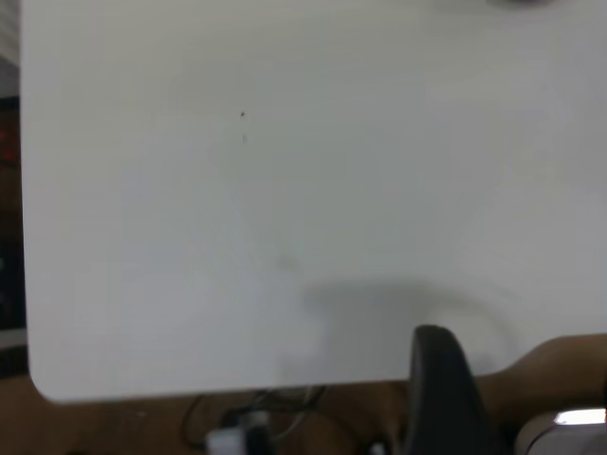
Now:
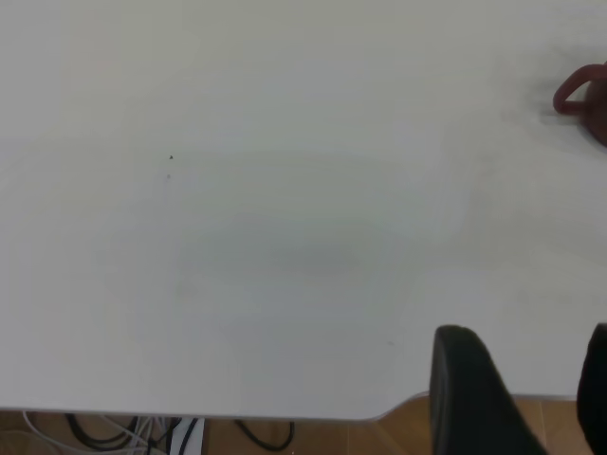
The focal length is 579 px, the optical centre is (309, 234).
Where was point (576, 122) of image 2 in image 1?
out of view
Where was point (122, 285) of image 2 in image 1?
[225, 267]
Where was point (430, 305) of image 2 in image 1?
[547, 243]
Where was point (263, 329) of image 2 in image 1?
[370, 294]
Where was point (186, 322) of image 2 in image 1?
[293, 296]
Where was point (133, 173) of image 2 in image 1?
[205, 143]
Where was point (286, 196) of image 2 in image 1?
[370, 140]
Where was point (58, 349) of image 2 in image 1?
[184, 336]
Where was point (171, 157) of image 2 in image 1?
[242, 114]
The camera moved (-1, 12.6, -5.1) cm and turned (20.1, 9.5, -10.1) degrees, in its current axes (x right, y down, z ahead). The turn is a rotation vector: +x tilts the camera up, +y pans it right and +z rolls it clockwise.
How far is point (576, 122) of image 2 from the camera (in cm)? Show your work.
In image 1: out of view, so can't triangulate
Depth by eye ~ 56.5 cm
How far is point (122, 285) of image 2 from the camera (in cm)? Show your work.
In image 1: (225, 267)
Lens distortion: small
With the camera's turn undone = (225, 267) rotated by (-20.1, -9.5, 10.1) degrees = (87, 462)
Disparity in y = 462 - 285 = 177 px
Pixels from centre = 462 - 234 = 228 px
Depth = (focal length * move down - pixels from centre * move ahead) / disparity = (579 * 12.6 - 228 * (-5.1)) / 177 = (7295.4 - (-1162.8)) / 177 = 8458.2 / 177 = 47.8 cm
